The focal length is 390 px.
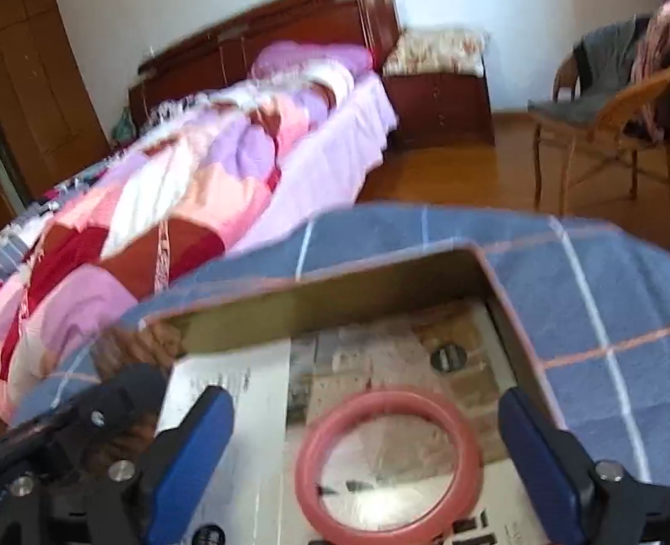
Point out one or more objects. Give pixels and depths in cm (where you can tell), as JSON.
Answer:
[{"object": "tin box", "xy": [322, 287], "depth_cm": 20.5}, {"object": "pink bangle", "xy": [307, 473]}]

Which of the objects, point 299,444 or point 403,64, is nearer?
point 299,444

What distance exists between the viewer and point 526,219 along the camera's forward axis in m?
0.242

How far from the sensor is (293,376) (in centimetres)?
20.7

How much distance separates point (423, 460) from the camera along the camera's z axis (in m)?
0.146

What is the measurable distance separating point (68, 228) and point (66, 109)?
9.273 ft

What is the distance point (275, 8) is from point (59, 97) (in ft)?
6.874

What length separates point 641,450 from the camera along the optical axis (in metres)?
0.109

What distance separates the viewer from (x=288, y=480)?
15.6 centimetres

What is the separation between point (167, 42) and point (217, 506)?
3069 mm

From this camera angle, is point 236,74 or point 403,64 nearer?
point 403,64

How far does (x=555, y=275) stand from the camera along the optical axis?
7.77 inches

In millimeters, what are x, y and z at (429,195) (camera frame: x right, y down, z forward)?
(400, -330, 1593)

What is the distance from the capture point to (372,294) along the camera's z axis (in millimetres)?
207

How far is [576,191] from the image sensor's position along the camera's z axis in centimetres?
127.5

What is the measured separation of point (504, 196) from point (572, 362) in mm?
1443

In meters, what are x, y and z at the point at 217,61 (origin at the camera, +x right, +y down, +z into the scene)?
(-0.775, -1.357, 2.157)

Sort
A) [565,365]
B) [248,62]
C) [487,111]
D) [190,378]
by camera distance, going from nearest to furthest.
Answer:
[565,365]
[190,378]
[487,111]
[248,62]
